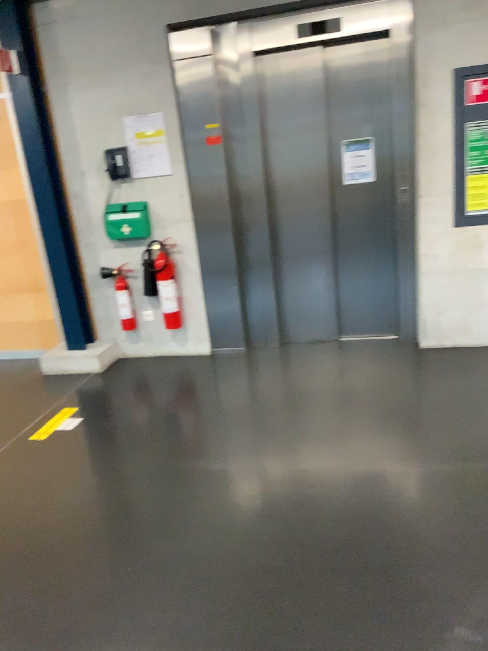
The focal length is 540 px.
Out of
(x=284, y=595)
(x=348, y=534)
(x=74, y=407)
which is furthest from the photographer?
(x=74, y=407)

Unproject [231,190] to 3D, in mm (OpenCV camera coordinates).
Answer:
(-82, -905, 3854)

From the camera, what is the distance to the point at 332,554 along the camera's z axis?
6.52 ft

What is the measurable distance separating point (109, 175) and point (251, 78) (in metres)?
1.22

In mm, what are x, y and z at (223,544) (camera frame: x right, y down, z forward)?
(-74, 872, 2098)

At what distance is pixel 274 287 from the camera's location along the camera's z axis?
4.15 m

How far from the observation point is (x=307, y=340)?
4297 mm

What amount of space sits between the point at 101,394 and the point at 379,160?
250 cm

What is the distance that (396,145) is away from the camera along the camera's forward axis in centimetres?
374

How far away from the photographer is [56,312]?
427 centimetres

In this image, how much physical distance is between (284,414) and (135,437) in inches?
33.5

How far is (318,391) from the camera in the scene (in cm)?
333

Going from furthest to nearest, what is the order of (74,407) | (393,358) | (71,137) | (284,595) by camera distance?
1. (71,137)
2. (393,358)
3. (74,407)
4. (284,595)

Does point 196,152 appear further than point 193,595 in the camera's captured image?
Yes

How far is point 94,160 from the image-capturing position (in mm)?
3973

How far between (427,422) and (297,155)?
81.7 inches

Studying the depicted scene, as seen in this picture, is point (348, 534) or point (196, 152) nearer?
point (348, 534)

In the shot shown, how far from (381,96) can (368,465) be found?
8.20 feet

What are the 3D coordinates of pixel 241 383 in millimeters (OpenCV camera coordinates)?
(-9, 431, 3566)

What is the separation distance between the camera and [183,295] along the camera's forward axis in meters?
4.13

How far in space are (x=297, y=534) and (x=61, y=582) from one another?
899mm

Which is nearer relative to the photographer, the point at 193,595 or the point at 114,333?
the point at 193,595

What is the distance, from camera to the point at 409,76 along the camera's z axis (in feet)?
11.7
